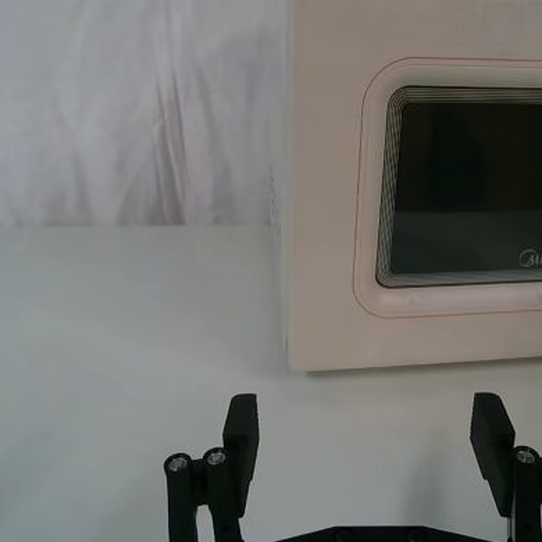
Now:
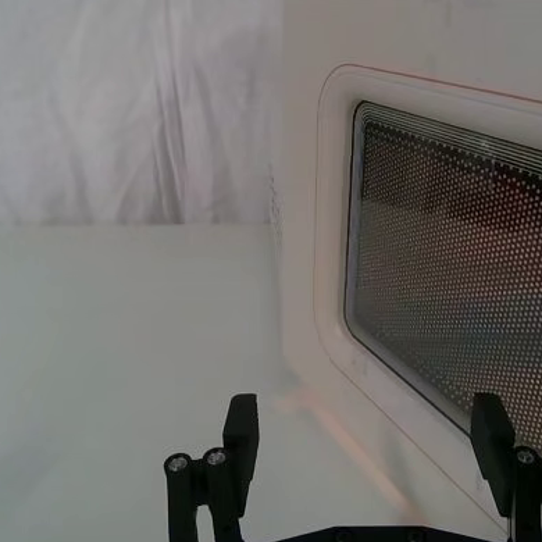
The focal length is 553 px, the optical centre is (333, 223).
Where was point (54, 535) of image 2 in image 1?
[58, 537]
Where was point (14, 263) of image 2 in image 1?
[16, 265]
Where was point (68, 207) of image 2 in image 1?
[69, 209]
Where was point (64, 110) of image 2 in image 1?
[65, 112]
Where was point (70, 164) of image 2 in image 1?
[70, 166]
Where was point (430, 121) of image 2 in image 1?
moved
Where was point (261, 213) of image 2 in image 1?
[262, 214]
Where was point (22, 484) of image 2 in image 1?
[26, 486]
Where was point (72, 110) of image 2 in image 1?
[73, 112]
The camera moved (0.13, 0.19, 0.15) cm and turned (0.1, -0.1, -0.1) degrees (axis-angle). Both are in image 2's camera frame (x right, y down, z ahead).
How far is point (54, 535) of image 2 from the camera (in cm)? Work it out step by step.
Same point in image 1: (58, 537)
Lens distortion: small
With the camera's turn undone = (58, 537) rotated by (-0.1, 0.1, 0.1) degrees = (58, 538)
Parallax in x = 58 - 54 = 4 px, too small to triangulate
Depth ≈ 26.8 cm
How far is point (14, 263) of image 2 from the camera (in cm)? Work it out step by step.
Same point in image 1: (16, 265)
Lens distortion: small
With the camera's turn undone = (16, 265) rotated by (-0.1, 0.1, 0.1) degrees = (17, 265)
Parallax in x = 17 - 14 = 3 px, too small to triangulate
Depth ≈ 52.0 cm
